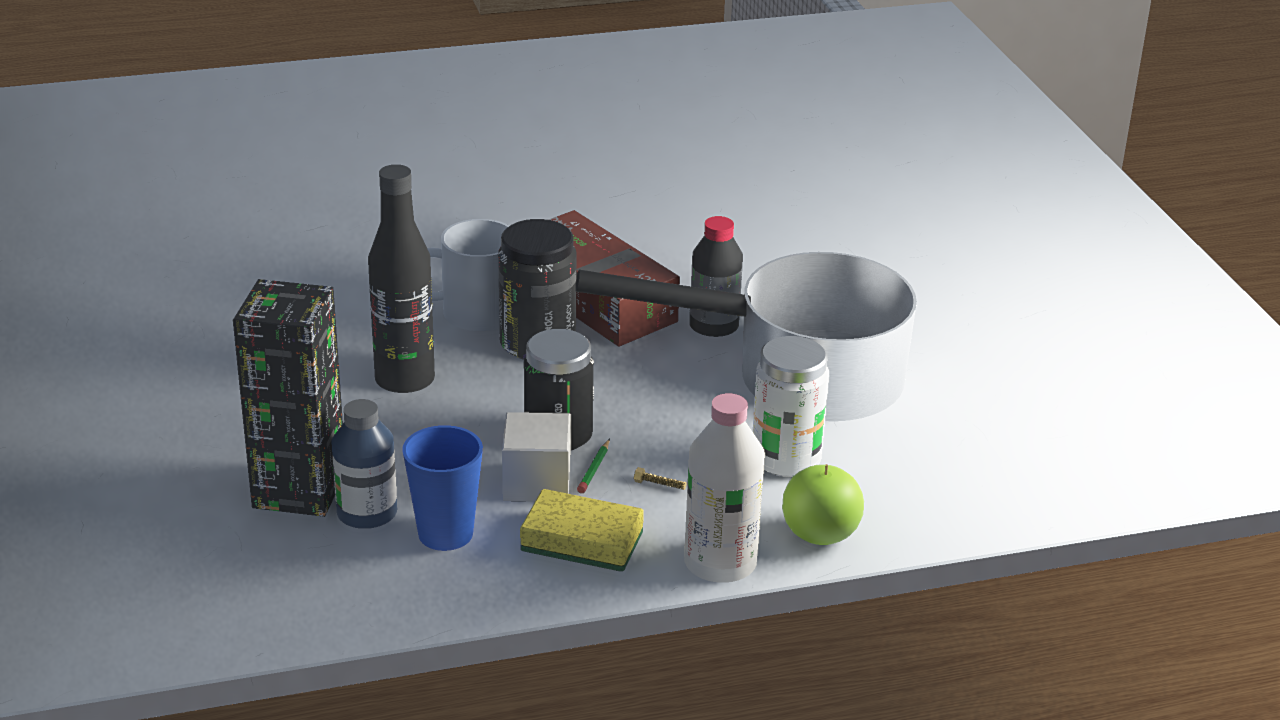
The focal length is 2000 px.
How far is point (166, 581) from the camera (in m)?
1.735
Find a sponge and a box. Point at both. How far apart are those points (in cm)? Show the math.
Sponge: at (582, 530), depth ≈ 176.5 cm
Box: at (289, 394), depth ≈ 174.6 cm
Gap in the image plane ≈ 28.2 cm
Depth gap = 176.5 − 174.6 = 1.9 cm
Distance = √(gap in the image plane² + depth gap²) = √(28.2² + 1.9²) = 28.3 cm
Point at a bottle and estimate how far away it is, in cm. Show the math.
Position in the image: (364, 467)
Opposite edges: (360, 399), (367, 528)
Size in the image = √((367 − 360)² + (528 − 399)²) = 129 px
Real size ≈ 12.1 cm
Distance from the camera = focal length × real size / size in the image = 2000 × 12.1 / 129 = 187.6 cm
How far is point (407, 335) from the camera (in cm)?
195.0
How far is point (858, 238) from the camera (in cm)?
226.9
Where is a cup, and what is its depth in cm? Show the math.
Position in the image: (443, 484)
Opposite edges: (438, 426), (460, 546)
Size in the image = √((460 − 438)² + (546 − 426)²) = 122 px
Real size ≈ 10.8 cm
Distance from the camera = focal length × real size / size in the image = 2000 × 10.8 / 122 = 177.0 cm
